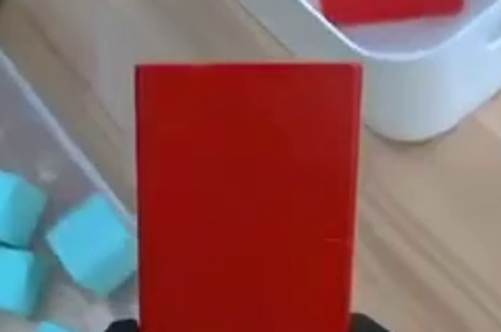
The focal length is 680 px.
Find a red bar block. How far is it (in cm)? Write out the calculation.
Location: (248, 127)
Edge pixels: (140, 267), (350, 267)
Span in pixels = 350 - 140 = 210 px
True span ≈ 2.9 cm
Distance = focal length · true span / span in pixels = 680 · 2.9 / 210 = 9.4 cm
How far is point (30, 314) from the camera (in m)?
0.321
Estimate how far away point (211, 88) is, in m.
0.091
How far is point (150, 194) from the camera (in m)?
0.094
